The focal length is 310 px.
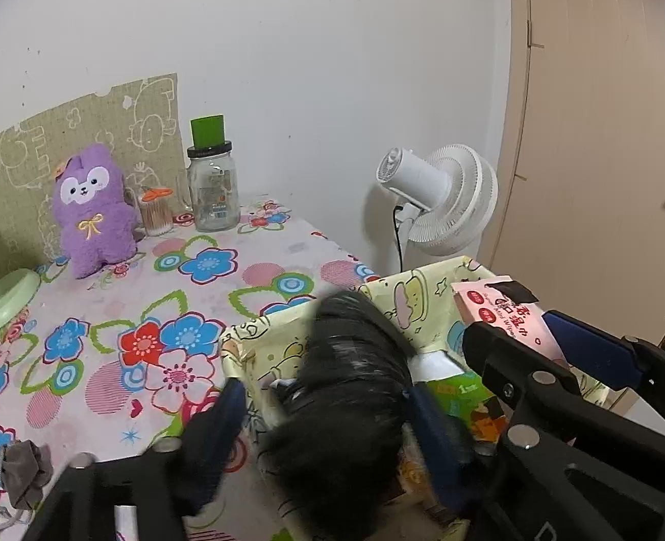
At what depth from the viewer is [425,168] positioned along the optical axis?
2.137 ft

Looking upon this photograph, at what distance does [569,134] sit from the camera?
724 millimetres

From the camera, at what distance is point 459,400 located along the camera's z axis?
0.20 m

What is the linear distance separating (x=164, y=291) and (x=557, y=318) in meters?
0.39

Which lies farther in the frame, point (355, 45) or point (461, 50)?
point (461, 50)

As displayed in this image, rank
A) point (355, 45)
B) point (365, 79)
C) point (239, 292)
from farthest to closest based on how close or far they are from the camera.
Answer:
point (365, 79) > point (355, 45) > point (239, 292)

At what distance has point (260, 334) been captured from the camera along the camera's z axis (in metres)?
0.16

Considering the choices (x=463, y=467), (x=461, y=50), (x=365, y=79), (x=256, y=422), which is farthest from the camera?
(x=461, y=50)

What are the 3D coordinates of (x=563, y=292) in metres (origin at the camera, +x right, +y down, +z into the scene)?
(0.836, 0.057, 0.914)

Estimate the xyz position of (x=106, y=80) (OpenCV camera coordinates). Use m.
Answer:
(-0.385, -0.347, 0.368)

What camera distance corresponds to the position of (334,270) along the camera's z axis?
395 mm

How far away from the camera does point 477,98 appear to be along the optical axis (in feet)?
2.81

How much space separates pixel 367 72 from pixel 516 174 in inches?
26.53

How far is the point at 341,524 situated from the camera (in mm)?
84

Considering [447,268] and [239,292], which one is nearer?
[447,268]

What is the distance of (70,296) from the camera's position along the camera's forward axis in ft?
1.10

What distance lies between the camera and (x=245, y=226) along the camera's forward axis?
0.51 m

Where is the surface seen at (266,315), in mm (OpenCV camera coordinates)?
(-36, 24, 167)

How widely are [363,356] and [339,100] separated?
666 millimetres

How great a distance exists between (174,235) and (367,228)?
53.8 centimetres

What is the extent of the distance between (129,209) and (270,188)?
31.3 centimetres

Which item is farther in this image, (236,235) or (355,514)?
(236,235)

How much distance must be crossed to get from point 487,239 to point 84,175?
129.3 centimetres
